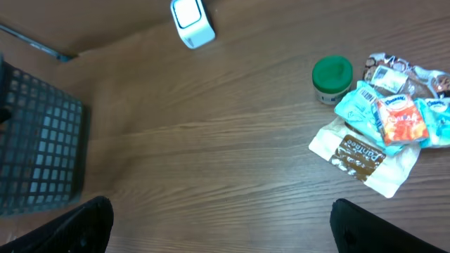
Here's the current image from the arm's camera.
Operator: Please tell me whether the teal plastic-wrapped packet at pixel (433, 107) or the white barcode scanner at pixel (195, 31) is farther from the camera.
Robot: white barcode scanner
